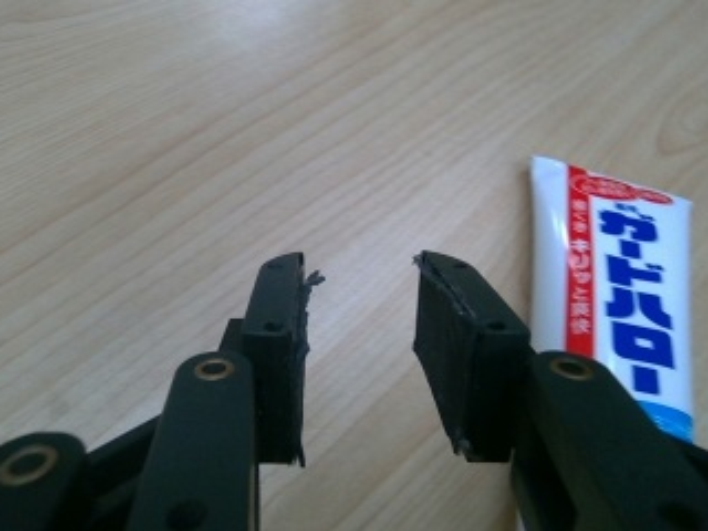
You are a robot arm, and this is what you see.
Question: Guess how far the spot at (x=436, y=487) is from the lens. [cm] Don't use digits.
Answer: fourteen centimetres

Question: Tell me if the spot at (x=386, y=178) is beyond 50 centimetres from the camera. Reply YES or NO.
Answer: NO

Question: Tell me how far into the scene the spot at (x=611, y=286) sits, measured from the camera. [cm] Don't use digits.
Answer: fifteen centimetres

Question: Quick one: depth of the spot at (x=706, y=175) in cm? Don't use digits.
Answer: twenty-one centimetres

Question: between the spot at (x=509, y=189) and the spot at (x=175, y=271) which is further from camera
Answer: the spot at (x=509, y=189)

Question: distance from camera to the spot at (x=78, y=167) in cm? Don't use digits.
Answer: seventeen centimetres

